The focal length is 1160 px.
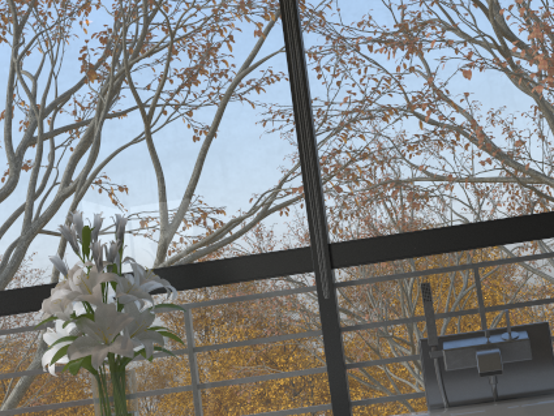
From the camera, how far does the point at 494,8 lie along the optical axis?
17.5 meters

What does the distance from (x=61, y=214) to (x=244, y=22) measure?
57.5 inches

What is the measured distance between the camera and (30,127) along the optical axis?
1900 centimetres

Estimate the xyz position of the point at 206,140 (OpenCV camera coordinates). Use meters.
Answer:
(-0.95, -0.92, 15.81)

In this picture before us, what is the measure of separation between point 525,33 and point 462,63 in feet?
1.23

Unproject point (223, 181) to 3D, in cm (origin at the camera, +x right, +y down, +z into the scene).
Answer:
(-28, -14, 616)

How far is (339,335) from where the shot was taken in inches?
161

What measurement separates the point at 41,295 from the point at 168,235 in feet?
40.9

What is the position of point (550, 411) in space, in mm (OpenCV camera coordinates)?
(767, 570, 3213)

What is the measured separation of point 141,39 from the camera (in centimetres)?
1827

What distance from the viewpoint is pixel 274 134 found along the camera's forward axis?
6.19 metres

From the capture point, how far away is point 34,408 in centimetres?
831

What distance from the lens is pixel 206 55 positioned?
17350 millimetres

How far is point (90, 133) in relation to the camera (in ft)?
58.1

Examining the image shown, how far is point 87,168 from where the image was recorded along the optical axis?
1607 cm
